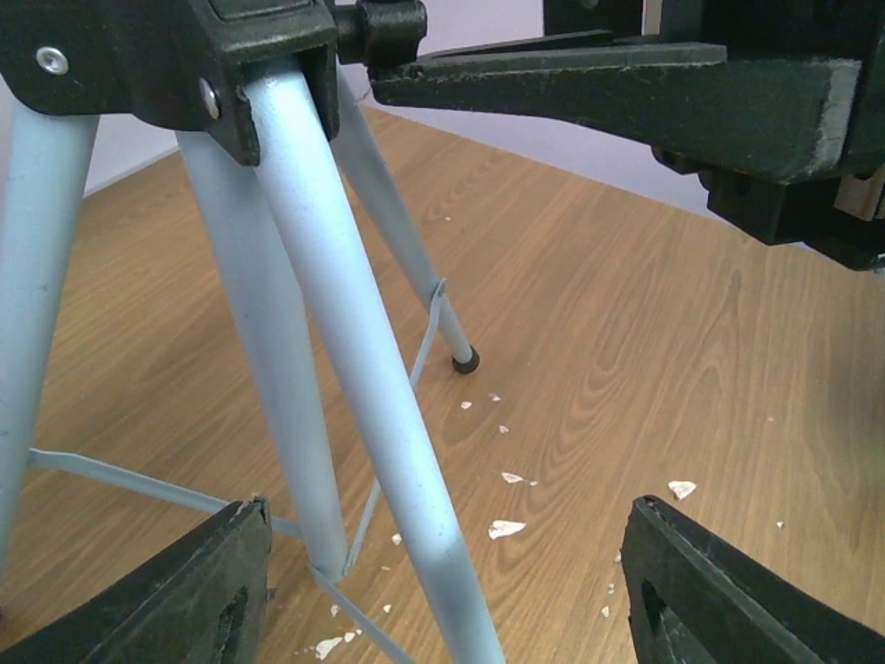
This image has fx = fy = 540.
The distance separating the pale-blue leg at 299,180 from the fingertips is 6.5 cm.
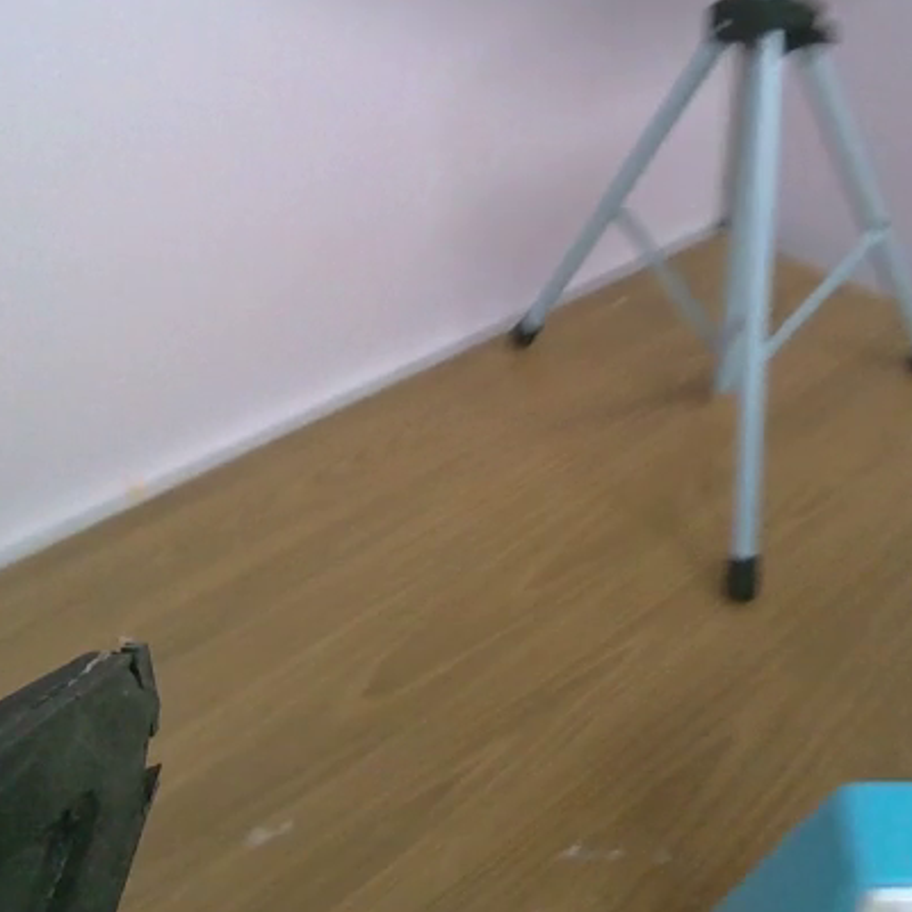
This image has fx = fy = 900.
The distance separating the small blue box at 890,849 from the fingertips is 14.3 cm.
